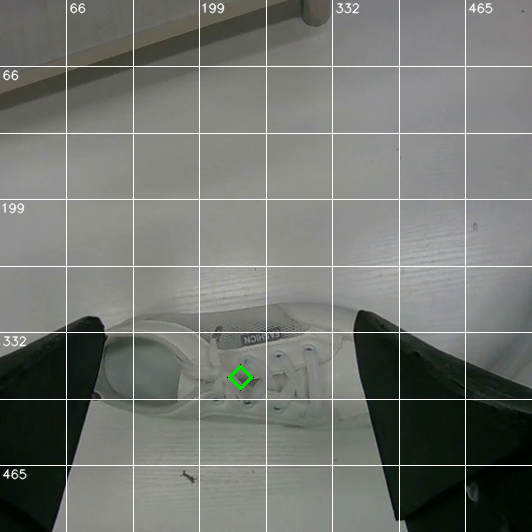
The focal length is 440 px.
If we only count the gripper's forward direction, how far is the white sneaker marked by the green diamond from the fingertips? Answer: Around 4.1 cm
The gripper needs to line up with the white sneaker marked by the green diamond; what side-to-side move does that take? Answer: 0.4 cm right
